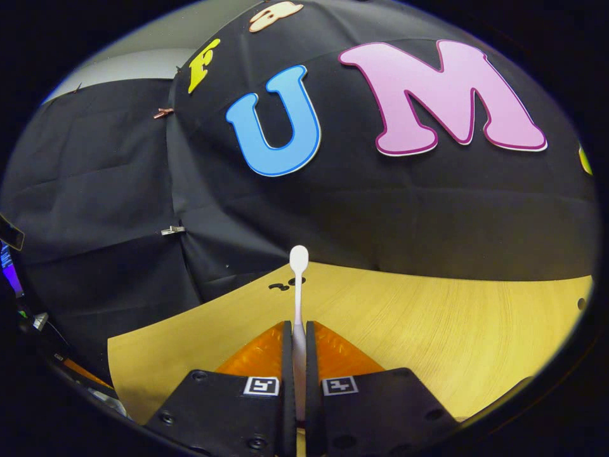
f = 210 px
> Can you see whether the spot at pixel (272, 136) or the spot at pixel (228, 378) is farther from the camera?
spot at pixel (272, 136)
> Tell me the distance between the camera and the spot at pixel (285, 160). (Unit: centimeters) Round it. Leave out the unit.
51
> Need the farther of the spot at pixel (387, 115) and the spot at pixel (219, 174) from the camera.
spot at pixel (219, 174)
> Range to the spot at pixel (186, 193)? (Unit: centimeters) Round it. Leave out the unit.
77
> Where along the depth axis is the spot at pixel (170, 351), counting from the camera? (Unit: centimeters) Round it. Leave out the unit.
30
